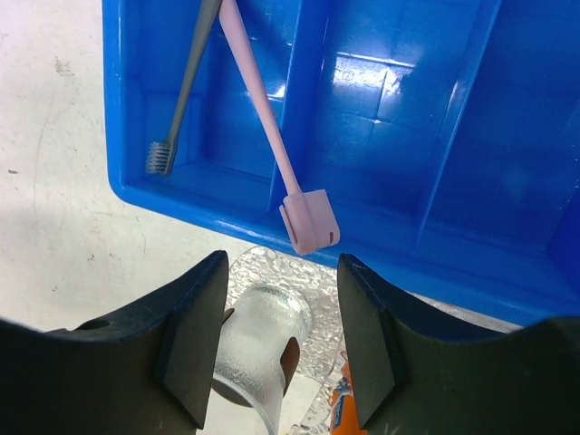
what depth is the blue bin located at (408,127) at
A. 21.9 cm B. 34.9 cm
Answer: A. 21.9 cm
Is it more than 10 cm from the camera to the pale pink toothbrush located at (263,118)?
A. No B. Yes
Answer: B. Yes
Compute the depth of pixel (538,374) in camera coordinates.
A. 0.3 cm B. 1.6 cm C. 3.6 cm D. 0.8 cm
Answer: C. 3.6 cm
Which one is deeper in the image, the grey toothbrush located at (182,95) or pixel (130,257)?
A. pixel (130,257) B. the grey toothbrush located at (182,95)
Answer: A. pixel (130,257)
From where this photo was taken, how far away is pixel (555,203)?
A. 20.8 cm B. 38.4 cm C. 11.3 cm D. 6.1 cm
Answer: A. 20.8 cm
